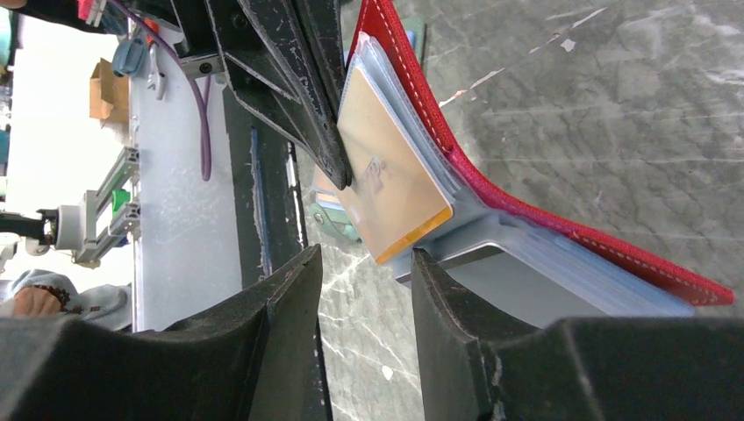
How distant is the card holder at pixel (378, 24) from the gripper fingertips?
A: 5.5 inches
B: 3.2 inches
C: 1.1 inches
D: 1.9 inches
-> B
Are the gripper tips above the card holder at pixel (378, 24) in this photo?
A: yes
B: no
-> B
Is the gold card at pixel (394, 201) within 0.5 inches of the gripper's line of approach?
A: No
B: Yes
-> A
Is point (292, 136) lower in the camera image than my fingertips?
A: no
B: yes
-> A
